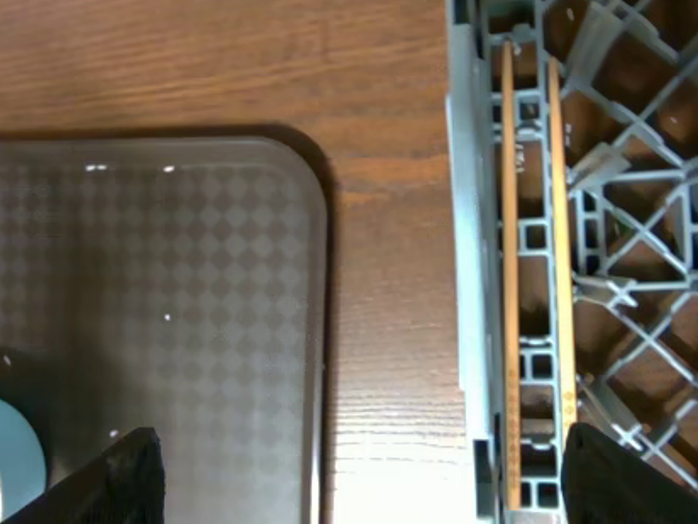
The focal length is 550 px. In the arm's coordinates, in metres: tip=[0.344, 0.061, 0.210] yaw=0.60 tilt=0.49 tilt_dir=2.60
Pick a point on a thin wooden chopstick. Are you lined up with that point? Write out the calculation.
Thin wooden chopstick: pixel (510, 216)
Going straight down, the gripper lands at: (455, 340)
Offset right in the image ≈ 0.029 m
Offset up in the image ≈ 0.066 m
Image right, in the arm's axes = (cos(yaw), sin(yaw)) = (cos(0.60), sin(0.60)) = (0.825, 0.565)
Image up, in the arm's axes = (-sin(yaw), cos(yaw)) = (-0.565, 0.825)
Move = offset right × image right + offset up × image up = 0.029 × (0.825, 0.565) + 0.066 × (-0.565, 0.825) = (-0.013, 0.071) m
Target = tip + move = (0.344, 0.061) + (-0.013, 0.071) = (0.331, 0.132) m
Distance to move = √((-0.013)² + 0.071²) = 0.072 m
Lined up (within 0.02 m)? 0.072 ≥ 0.02, so no
